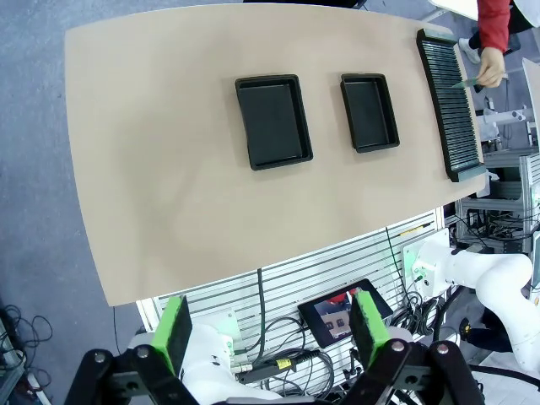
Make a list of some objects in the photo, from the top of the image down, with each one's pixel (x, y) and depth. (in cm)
- black slotted rack: [442, 71], 77.7 cm
- black plastic tray: [272, 110], 62.8 cm
- black plastic tray: [369, 112], 71.3 cm
- black tablet: [326, 316], 79.9 cm

